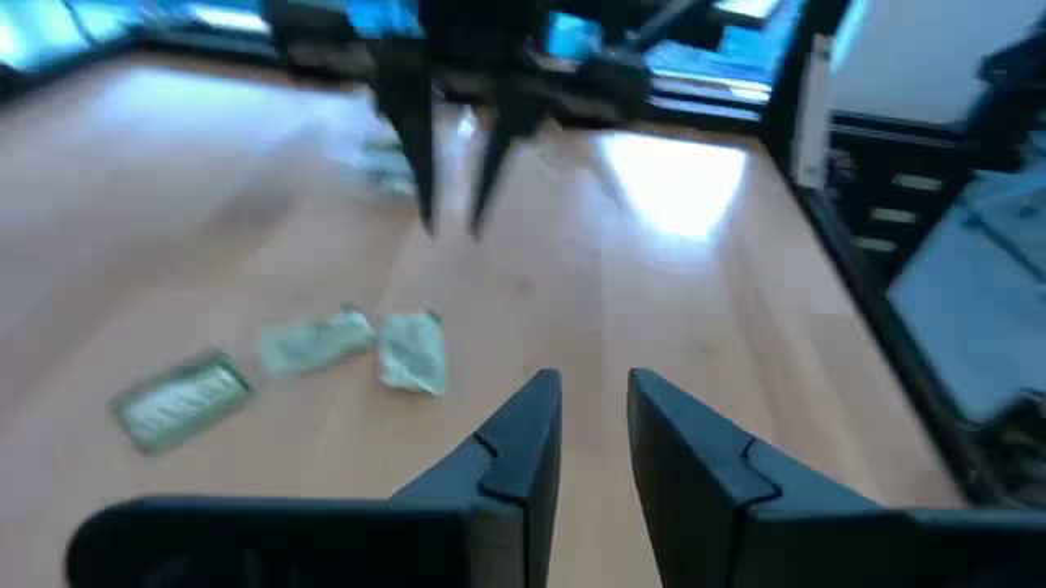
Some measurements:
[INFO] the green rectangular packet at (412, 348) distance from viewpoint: 12.0 inches
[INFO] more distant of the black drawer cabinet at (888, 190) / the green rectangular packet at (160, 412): The black drawer cabinet
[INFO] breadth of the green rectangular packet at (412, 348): 1.4 inches
